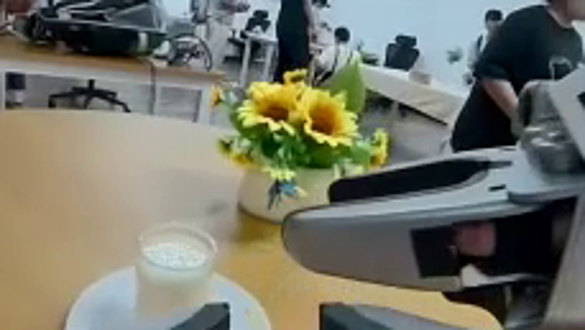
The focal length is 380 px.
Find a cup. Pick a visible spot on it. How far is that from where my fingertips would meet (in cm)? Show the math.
Where the fingertips would meet: at (300, 295), depth ~ 11.0 cm
Cup: at (174, 251), depth ~ 25.4 cm
Ahead = object depth - fingertip depth = 25.4 - 11.0 = 14.4 cm
Right of the fingertips ~ -7.6 cm
Down from the fingertips ~ 3.9 cm
Total distance = sqrt(ahead**2 + right**2 + down**2) = sqrt(14.4**2 + (-7.6)**2 + 3.9**2) = 16.7 cm
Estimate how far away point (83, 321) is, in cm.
24.8
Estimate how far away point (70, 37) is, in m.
1.25
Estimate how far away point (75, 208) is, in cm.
40.9
